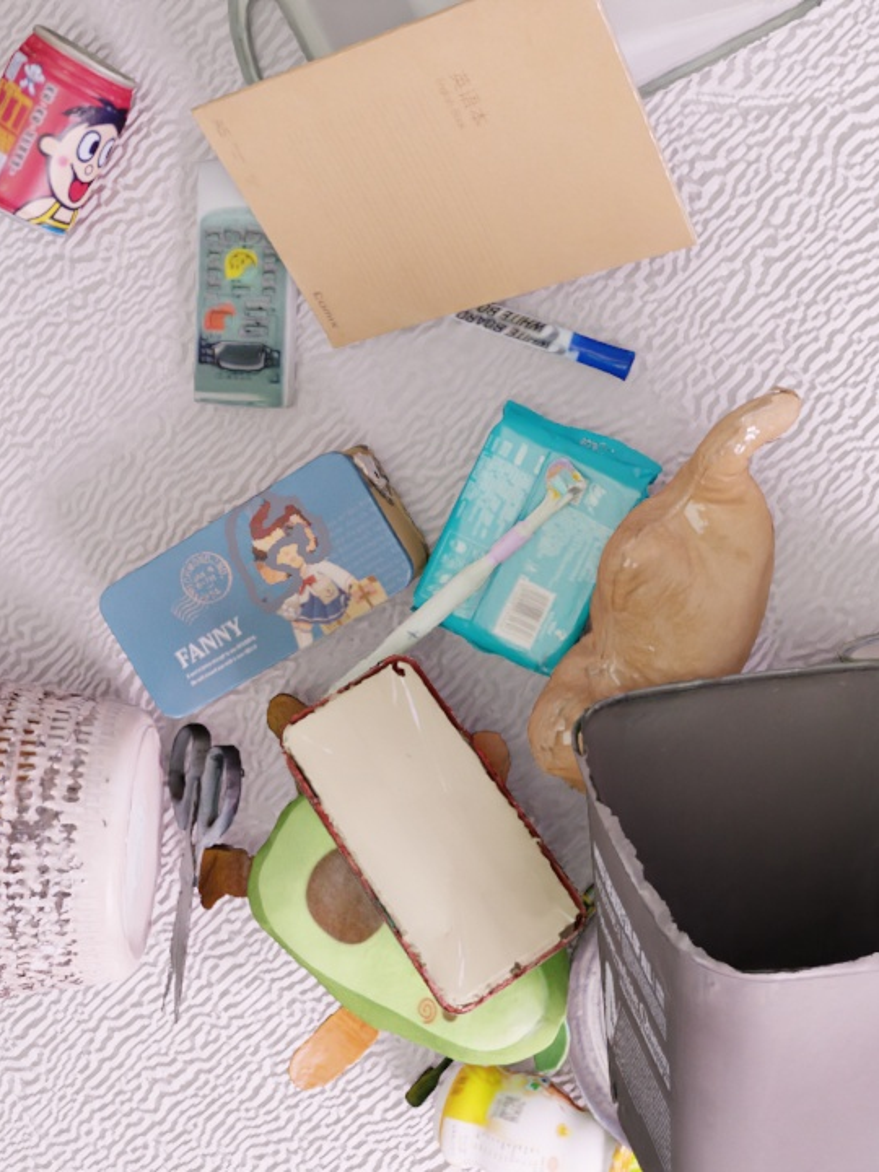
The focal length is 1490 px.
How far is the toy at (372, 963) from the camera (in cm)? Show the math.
Edge pixels: (202, 853), (557, 1065)
Real span: about 22.7 cm
Span in pixels = sqrt((557 - 202)^2 + (1065 - 853)^2) = 413 px
Depth = focal length * real span / span in pixels = 1490 * 22.7 / 413 = 81.9 cm
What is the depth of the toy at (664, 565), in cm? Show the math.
Edge pixels: (754, 398), (579, 788)
Real span: about 21.5 cm
Span in pixels = sqrt((754 - 579)^2 + (788 - 398)^2) = 427 px
Depth = focal length * real span / span in pixels = 1490 * 21.5 / 427 = 75.0 cm
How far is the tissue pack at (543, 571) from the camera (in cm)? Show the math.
Edge pixels: (586, 429), (478, 648)
Real span: about 13.1 cm
Span in pixels = sqrt((586 - 478)^2 + (648 - 429)^2) = 244 px
Depth = focal length * real span / span in pixels = 1490 * 13.1 / 244 = 80.0 cm
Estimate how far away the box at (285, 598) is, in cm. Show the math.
Edge pixels: (128, 661), (400, 498)
Real span: about 17.5 cm
Span in pixels = sqrt((400 - 128)^2 + (661 - 498)^2) = 317 px
Depth = focal length * real span / span in pixels = 1490 * 17.5 / 317 = 82.3 cm
